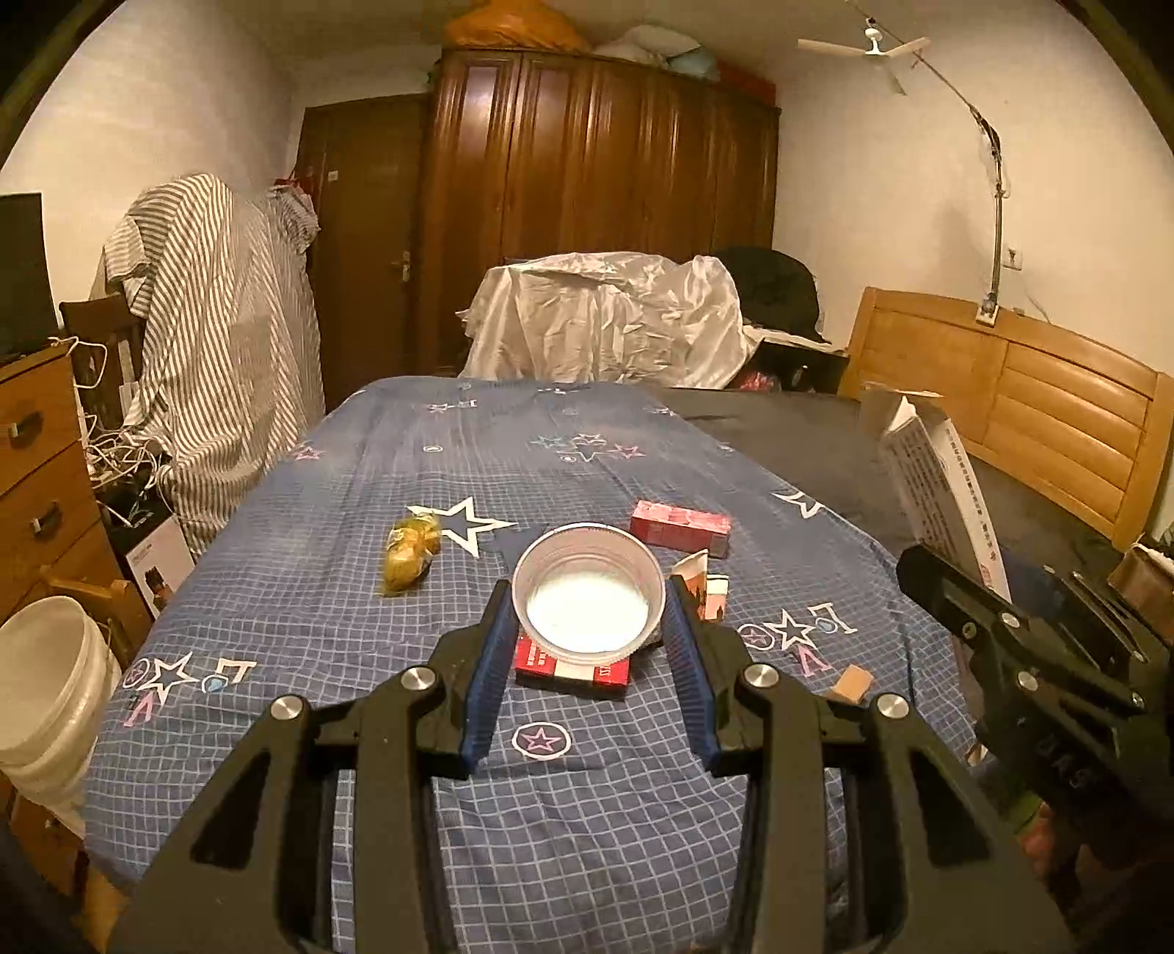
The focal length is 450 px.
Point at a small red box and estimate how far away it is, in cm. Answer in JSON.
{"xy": [662, 525], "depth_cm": 56.4}
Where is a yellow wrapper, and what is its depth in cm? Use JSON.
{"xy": [413, 541], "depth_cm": 44.1}
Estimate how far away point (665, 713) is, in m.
0.313
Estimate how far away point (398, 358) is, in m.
2.431
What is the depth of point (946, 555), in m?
0.120
